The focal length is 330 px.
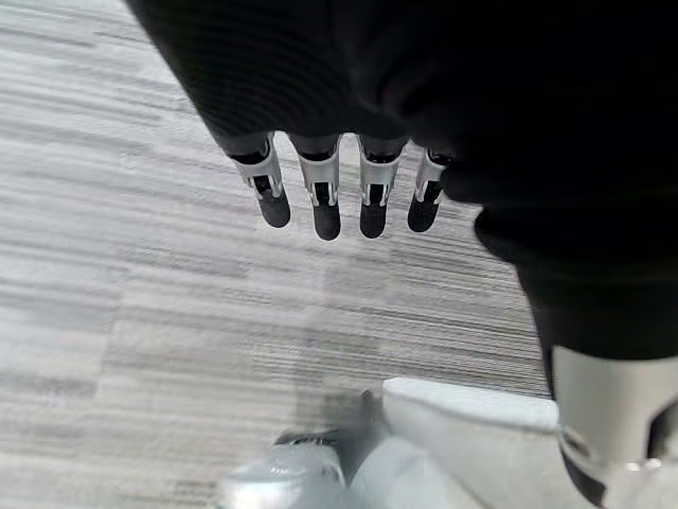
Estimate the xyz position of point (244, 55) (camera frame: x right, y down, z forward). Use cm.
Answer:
(-2.0, -4.3, 6.6)

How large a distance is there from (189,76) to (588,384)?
0.348ft

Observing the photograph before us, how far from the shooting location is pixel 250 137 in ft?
0.312

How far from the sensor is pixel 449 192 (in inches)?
2.78

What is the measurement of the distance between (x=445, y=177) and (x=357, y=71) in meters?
0.027

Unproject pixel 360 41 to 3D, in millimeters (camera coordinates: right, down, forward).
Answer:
(2, -39, 56)

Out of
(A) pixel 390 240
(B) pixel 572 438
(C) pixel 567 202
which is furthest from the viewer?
(A) pixel 390 240

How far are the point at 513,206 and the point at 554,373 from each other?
4.0 cm

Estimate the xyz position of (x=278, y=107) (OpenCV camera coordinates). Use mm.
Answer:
(-16, -40, 80)

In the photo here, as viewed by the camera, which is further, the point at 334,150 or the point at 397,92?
the point at 334,150

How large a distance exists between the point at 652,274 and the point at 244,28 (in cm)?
8.1

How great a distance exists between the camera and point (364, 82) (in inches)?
2.45

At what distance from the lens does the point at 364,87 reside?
0.207 ft

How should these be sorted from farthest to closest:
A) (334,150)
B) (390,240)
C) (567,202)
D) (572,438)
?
(390,240) > (334,150) > (572,438) > (567,202)

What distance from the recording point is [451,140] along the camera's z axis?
6.2 cm

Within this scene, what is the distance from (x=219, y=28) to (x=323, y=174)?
9.0cm

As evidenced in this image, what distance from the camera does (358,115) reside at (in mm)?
83

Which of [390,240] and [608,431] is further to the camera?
[390,240]

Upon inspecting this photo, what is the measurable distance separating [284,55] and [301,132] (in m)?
0.024

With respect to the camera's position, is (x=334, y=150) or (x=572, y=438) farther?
(x=334, y=150)

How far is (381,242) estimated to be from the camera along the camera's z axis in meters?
0.524

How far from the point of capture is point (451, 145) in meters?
0.063

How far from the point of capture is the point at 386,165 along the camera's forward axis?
0.138 meters
